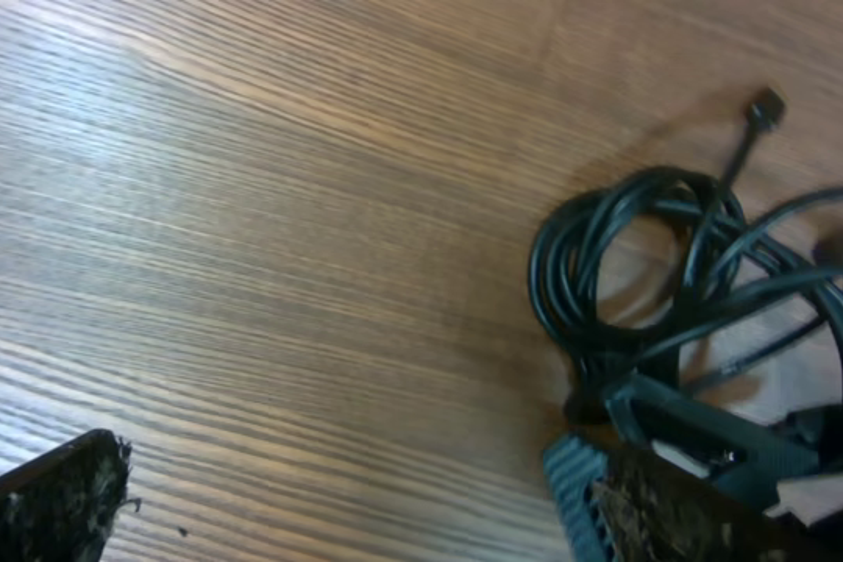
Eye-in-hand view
Input: In a straight line, how far is the black plug at column 765, row 110 from the fingertips?
Output: about 0.265 m
